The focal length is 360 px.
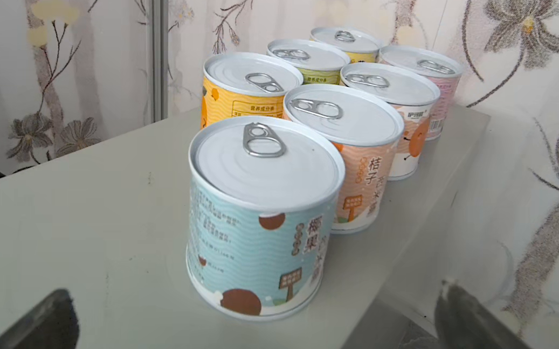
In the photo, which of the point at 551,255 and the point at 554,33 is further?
the point at 551,255

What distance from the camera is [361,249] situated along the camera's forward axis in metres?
0.231

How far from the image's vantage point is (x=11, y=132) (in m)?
0.692

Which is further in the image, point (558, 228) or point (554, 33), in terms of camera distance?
point (558, 228)

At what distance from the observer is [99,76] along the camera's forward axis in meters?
0.781

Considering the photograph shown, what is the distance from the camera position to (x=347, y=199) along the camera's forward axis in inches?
8.80

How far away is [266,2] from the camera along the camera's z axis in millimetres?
641

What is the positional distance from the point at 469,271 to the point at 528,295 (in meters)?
0.072

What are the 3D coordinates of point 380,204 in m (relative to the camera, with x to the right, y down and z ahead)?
(0.069, 0.017, 0.267)

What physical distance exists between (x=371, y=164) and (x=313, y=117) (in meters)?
0.042

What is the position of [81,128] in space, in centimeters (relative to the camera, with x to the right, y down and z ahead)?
(-45.5, -10.1, 80.8)

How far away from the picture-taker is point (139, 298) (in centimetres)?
18.2

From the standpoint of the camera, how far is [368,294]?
20.5 cm

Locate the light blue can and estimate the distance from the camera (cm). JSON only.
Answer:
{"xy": [262, 218], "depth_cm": 15.2}

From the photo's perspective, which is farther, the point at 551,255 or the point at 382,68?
the point at 551,255

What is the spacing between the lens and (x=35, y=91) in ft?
2.260

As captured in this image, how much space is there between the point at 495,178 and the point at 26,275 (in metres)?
0.549

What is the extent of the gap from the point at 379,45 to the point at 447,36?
0.185 metres
